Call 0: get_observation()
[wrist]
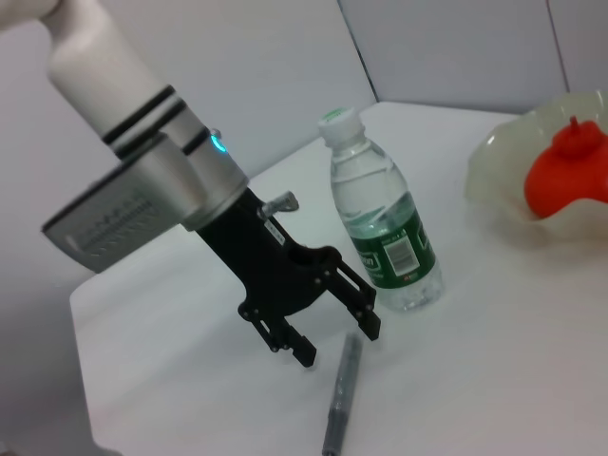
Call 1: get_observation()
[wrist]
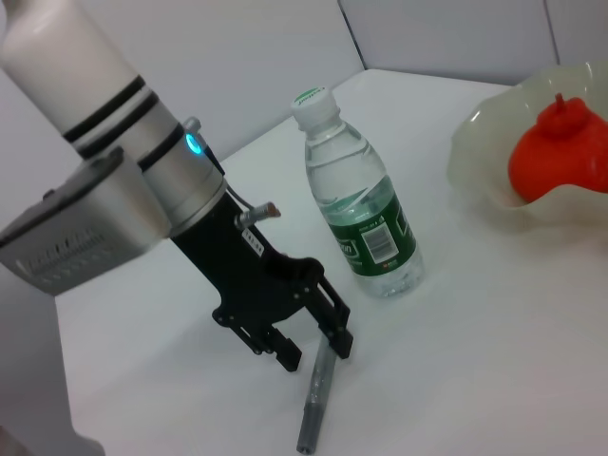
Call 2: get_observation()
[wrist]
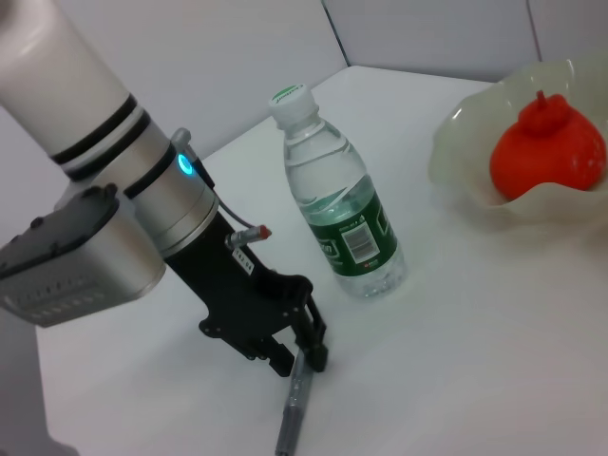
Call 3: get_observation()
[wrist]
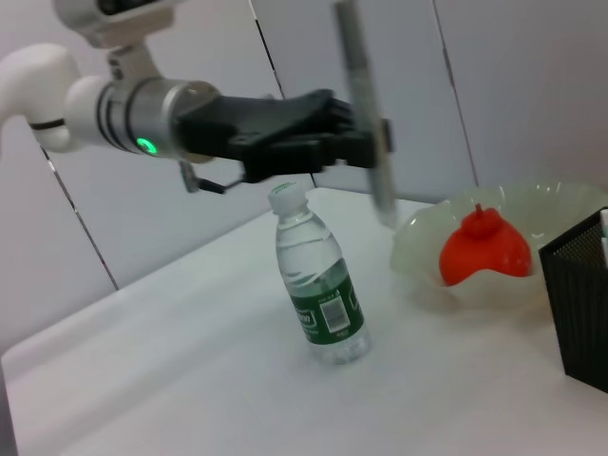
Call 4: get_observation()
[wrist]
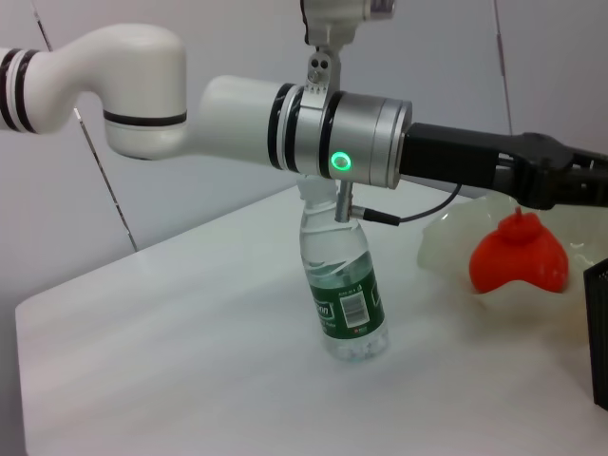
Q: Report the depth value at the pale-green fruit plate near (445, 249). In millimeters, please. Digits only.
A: 601
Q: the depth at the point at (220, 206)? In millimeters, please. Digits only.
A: 993
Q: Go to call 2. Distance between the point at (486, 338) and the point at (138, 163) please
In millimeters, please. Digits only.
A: 252
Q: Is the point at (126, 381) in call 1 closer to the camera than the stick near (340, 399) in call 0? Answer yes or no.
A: No.
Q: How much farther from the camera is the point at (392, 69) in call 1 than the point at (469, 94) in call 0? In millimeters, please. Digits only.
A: 122
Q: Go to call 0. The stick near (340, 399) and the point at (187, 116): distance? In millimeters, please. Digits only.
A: 228
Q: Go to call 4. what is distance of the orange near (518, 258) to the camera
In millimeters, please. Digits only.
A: 529
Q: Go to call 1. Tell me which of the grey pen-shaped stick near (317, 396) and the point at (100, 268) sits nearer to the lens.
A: point at (100, 268)
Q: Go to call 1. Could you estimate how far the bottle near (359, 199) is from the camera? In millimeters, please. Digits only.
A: 428
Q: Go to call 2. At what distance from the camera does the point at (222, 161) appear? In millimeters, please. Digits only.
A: 867
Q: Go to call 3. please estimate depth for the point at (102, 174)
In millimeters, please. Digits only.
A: 915
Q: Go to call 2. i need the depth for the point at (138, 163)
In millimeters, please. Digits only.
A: 319
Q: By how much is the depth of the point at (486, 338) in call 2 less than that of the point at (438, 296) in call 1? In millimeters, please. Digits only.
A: 65
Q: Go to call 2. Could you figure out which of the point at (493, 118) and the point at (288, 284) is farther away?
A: point at (493, 118)
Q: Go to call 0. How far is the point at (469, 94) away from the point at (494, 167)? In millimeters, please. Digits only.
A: 278
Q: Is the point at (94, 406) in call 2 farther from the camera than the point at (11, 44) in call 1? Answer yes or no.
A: Yes.
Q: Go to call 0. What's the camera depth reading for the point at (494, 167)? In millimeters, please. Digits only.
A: 553
